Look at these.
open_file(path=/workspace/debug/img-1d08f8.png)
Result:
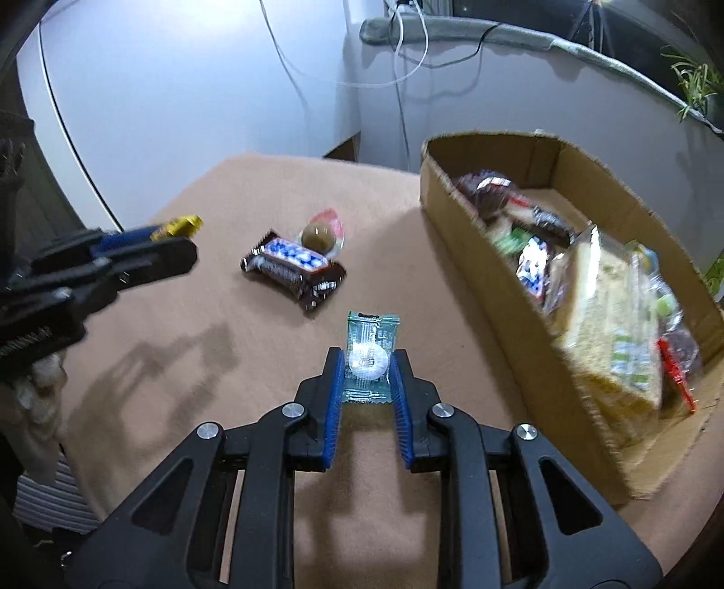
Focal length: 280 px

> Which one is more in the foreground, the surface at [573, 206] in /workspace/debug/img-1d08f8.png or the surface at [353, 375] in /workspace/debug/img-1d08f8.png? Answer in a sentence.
Of the surface at [353, 375] in /workspace/debug/img-1d08f8.png and the surface at [573, 206] in /workspace/debug/img-1d08f8.png, the one nearer the lens is the surface at [353, 375] in /workspace/debug/img-1d08f8.png.
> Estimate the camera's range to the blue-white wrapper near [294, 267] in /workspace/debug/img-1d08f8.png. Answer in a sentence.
The depth of the blue-white wrapper near [294, 267] in /workspace/debug/img-1d08f8.png is 0.179 meters.
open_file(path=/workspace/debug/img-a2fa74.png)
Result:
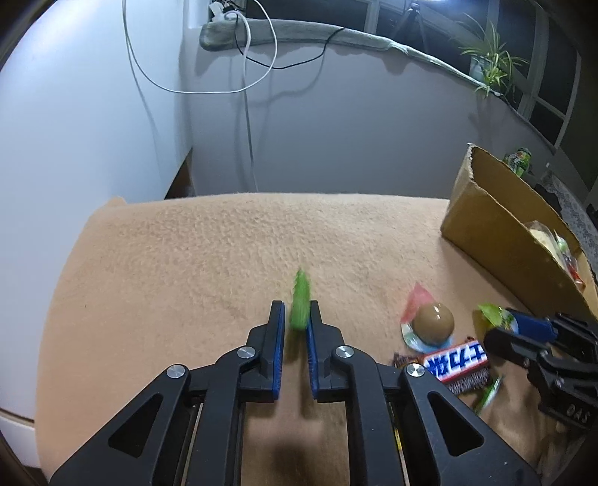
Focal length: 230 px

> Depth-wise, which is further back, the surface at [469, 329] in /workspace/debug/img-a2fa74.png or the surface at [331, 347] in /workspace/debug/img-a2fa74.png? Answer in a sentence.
Of the two, the surface at [469, 329] in /workspace/debug/img-a2fa74.png and the surface at [331, 347] in /workspace/debug/img-a2fa74.png, the farther is the surface at [469, 329] in /workspace/debug/img-a2fa74.png.
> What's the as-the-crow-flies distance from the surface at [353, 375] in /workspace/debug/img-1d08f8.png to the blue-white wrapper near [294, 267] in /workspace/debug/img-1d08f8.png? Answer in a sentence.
The surface at [353, 375] in /workspace/debug/img-1d08f8.png and the blue-white wrapper near [294, 267] in /workspace/debug/img-1d08f8.png sit about 0.087 meters from each other.
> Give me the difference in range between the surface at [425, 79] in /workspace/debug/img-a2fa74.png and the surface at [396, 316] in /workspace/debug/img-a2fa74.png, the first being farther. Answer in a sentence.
The surface at [425, 79] in /workspace/debug/img-a2fa74.png is more remote from the camera than the surface at [396, 316] in /workspace/debug/img-a2fa74.png by 0.275 meters.
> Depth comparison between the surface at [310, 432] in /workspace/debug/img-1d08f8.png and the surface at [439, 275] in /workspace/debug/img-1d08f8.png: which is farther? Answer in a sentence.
Out of the surface at [310, 432] in /workspace/debug/img-1d08f8.png and the surface at [439, 275] in /workspace/debug/img-1d08f8.png, the one further from the camera is the surface at [439, 275] in /workspace/debug/img-1d08f8.png.
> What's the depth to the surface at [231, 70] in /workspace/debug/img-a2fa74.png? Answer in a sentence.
The z-distance from the camera to the surface at [231, 70] in /workspace/debug/img-a2fa74.png is 0.380 meters.
